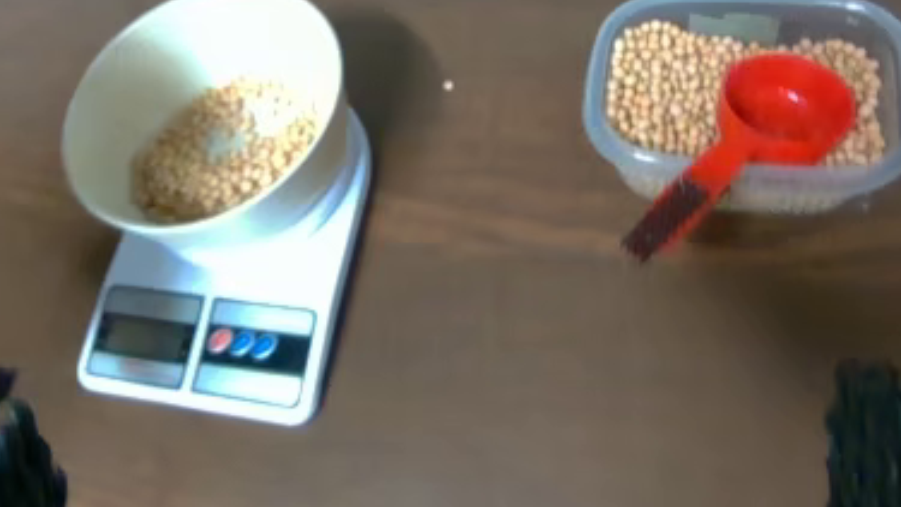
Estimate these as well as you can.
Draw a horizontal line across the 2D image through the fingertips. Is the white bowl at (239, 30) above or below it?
Above.
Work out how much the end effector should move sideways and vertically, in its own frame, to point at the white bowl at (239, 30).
Left: 11.4 centimetres and down: 5.2 centimetres.
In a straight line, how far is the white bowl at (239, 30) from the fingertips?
42.8 centimetres.
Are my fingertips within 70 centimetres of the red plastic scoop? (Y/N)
Y.
